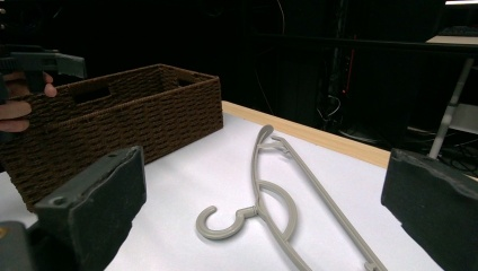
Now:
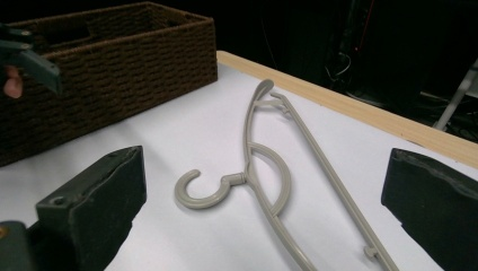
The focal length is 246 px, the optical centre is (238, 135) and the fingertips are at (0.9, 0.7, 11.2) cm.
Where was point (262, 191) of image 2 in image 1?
[272, 221]
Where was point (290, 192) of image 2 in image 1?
[297, 222]
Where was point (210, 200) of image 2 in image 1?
[228, 231]
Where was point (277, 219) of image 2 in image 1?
[288, 243]
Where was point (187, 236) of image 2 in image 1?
[211, 264]
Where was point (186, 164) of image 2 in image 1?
[204, 201]
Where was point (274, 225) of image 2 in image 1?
[286, 248]
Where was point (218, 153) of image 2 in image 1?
[230, 190]
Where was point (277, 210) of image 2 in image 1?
[287, 236]
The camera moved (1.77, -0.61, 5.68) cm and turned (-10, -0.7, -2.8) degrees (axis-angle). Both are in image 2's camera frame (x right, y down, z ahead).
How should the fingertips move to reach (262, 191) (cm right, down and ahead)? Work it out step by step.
Match in image 1: (272, 221)
Lens distortion: small
Corrected for the turn = (272, 221) rotated by (10, 0.7, 2.8) degrees = (270, 177)
Disparity in y = 177 - 191 = -14 px
Pixels from centre = 177 - 135 = 42 px
Depth = (focal length * move down - pixels from centre * move ahead) / disparity = (246 * (-0.61) - 42 * 5.68) / (-14) = (-150.06 - 238.56) / (-14) = -388.62 / (-14) = 27.8 cm
Right of the camera = (x - centre x) * depth / focal length = (262 - 238) * 27.8 / 246 = 2.7 cm
Down from the camera = (y - centre y) * depth / focal length = (191 - 135) * 27.8 / 246 = 6.3 cm
Offset = (right, down, depth) - fingertips = (2.7, 6.3, 27.8) - (0.9, 0.7, 11.2) = (1.8, 5.6, 16.6) cm
Would closing now pinch that exact spot? no
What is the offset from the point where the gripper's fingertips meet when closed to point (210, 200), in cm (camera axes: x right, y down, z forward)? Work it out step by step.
Match in image 1: (228, 231)
Lens distortion: small
Corrected for the turn = (228, 231) rotated by (10, 0.7, 2.8) degrees = (228, 184)
Disparity in x = 228 - 210 = 18 px
Pixels from centre = 228 - 238 = -10 px
Depth = (focal length * move right - pixels from centre * move ahead) / disparity = (246 * 1.77 - (-10) * 5.68) / 18 = (435.42 - (-56.8)) / 18 = 492.22 / 18 = 27.3 cm
Right of the camera = (x - centre x) * depth / focal length = (210 - 238) * 27.3 / 246 = -3.1 cm
Down from the camera = (y - centre y) * depth / focal length = (200 - 135) * 27.3 / 246 = 7.2 cm
Offset = (right, down, depth) - fingertips = (-3.1, 7.2, 27.3) - (0.9, 0.7, 11.2) = (-4.0, 6.5, 16.1) cm
Would closing now pinch that exact spot? no
